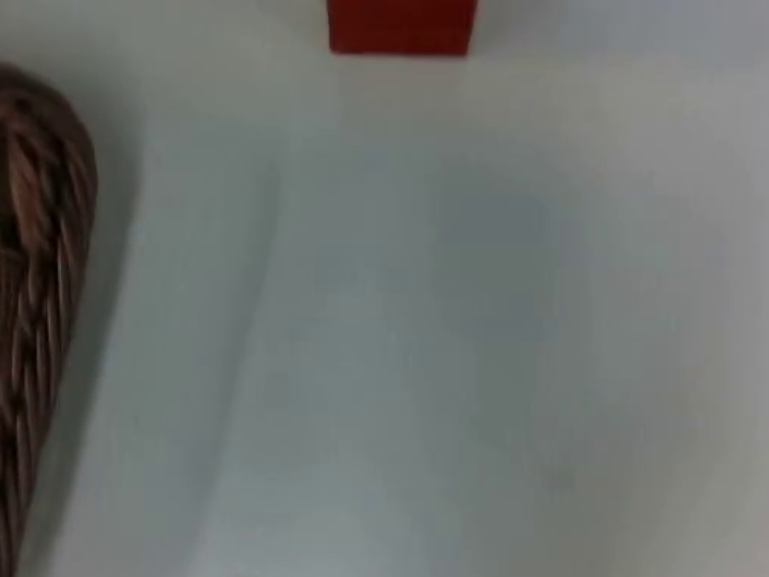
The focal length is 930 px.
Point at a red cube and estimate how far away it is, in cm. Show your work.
Location: (402, 26)
Endpoints: (328, 29), (472, 29)
Size in pixels = 472 − 328 = 144 px
Physical size ≈ 4.7 cm
Distance from the camera = focal length × physical size ÷ size in pixels = 930 × 4.7 ÷ 144 = 30.4 cm
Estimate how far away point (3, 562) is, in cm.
25.6
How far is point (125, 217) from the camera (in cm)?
32.6
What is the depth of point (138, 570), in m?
0.31
